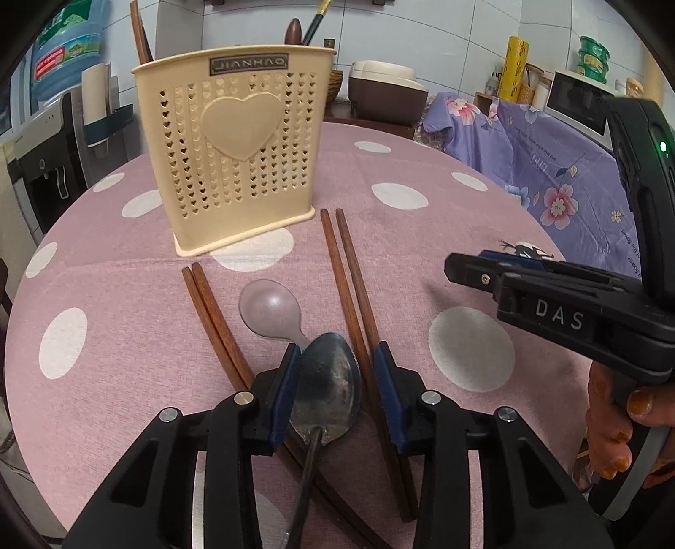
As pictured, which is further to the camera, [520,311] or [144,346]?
[144,346]

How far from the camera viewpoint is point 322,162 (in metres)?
0.343

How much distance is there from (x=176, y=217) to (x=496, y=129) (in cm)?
95.2

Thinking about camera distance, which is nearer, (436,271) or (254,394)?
(254,394)

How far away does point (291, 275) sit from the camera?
0.184m

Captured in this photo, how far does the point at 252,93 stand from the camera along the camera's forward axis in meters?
0.128

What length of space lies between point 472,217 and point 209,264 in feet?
0.958

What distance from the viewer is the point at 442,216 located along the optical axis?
0.271 metres

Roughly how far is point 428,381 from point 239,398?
0.108m

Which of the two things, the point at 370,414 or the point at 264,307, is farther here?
the point at 264,307

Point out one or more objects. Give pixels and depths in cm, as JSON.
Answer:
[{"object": "metal spoon", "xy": [329, 389], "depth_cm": 11.2}, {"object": "cream perforated utensil holder", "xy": [236, 148], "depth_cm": 15.1}, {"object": "translucent plastic spoon", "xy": [270, 311], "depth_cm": 15.6}, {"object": "pink dotted tablecloth", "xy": [422, 254], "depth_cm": 21.7}]

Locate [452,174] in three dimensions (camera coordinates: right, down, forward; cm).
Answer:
(19.6, -18.6, 38.5)

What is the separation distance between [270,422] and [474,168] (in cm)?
84.3

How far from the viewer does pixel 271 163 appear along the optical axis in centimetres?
17.7

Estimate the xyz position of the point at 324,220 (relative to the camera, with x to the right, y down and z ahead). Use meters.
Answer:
(-0.012, -0.057, 0.230)

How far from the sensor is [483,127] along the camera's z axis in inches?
24.12

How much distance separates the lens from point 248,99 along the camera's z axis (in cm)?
12.9

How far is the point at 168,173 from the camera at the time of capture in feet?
0.439
